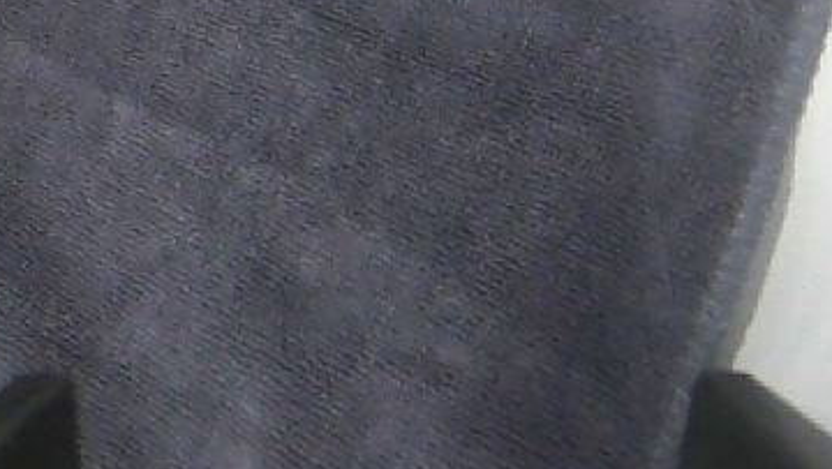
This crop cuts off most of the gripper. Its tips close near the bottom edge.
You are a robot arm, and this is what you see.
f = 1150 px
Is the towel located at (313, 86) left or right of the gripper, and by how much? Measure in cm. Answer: 0.9 centimetres to the left
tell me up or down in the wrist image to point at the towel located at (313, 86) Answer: up
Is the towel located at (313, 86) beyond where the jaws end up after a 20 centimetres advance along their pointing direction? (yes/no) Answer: no
